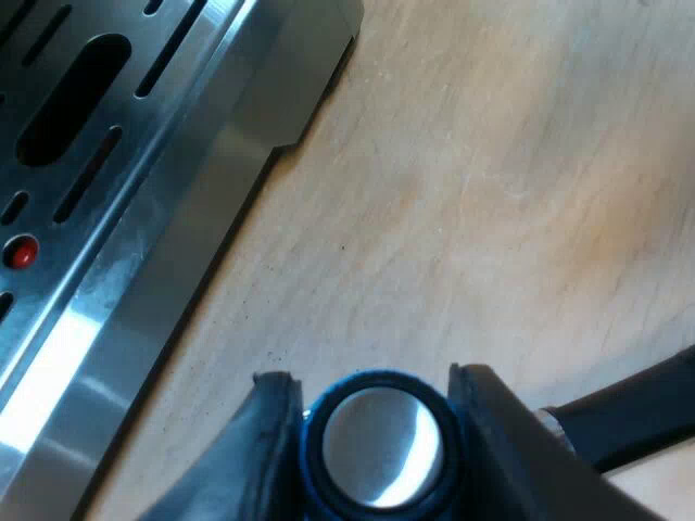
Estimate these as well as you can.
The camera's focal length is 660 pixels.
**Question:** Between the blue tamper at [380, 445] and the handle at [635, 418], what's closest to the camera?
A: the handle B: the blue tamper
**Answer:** B

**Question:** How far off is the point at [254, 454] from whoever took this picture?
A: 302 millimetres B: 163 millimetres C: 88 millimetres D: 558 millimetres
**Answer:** C

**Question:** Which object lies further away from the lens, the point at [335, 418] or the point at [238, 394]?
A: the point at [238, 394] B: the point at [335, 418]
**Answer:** A

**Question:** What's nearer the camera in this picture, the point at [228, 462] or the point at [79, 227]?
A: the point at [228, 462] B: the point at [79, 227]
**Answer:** A

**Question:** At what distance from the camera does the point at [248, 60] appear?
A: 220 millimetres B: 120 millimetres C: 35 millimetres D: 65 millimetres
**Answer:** A

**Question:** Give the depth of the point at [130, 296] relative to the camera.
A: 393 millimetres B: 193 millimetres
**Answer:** B

